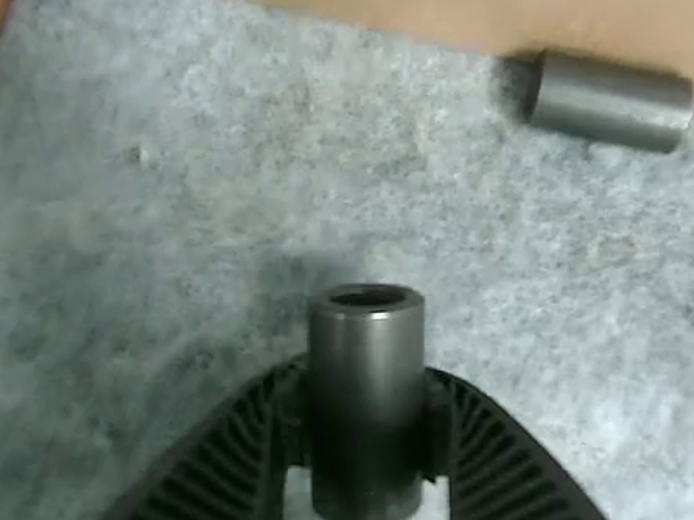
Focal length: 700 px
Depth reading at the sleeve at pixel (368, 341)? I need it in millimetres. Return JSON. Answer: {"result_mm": 107}
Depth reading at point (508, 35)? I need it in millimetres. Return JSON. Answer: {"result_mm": 161}
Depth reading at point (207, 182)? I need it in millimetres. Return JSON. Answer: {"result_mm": 159}
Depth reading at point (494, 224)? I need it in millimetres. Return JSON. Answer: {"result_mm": 157}
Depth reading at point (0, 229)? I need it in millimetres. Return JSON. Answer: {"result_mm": 156}
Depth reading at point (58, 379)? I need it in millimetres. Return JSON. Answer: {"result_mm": 147}
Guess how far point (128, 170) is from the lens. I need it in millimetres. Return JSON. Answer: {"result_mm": 160}
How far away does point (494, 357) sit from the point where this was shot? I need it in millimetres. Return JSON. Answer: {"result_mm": 149}
